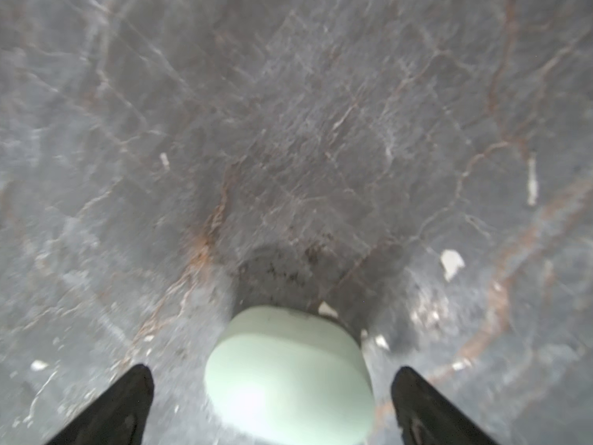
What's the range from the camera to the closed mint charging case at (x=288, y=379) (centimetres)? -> 8.6
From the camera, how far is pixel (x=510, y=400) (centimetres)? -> 10.7
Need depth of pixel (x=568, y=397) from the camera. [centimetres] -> 10.4
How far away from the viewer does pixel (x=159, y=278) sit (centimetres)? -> 11.3
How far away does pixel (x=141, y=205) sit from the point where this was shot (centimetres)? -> 10.7
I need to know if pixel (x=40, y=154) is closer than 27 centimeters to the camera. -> Yes.
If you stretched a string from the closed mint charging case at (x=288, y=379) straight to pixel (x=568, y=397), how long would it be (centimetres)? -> 10.4
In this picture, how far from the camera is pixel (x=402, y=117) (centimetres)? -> 9.1
